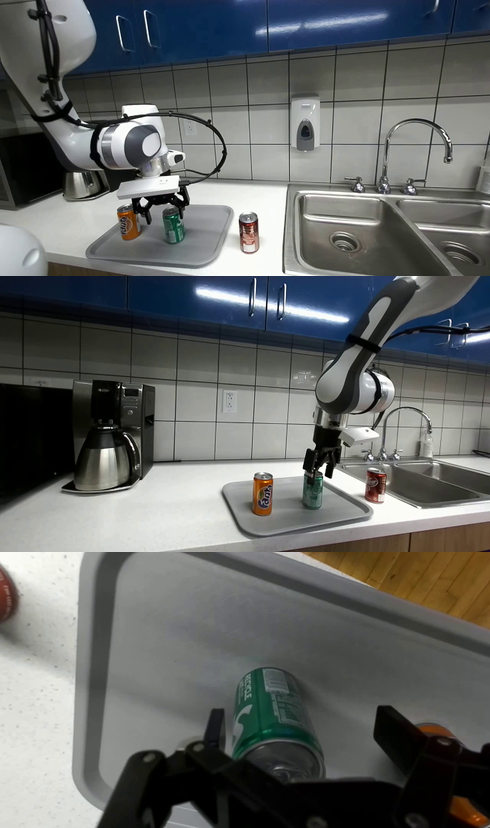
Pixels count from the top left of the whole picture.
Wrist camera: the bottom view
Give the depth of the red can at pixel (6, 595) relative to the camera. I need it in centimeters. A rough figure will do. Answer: 21
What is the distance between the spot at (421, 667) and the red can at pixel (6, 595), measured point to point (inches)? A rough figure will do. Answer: 13
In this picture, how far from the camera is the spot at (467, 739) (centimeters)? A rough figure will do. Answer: 28
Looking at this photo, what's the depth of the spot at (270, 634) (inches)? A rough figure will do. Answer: 9
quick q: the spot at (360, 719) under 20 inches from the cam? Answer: yes
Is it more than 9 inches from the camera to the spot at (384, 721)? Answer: no
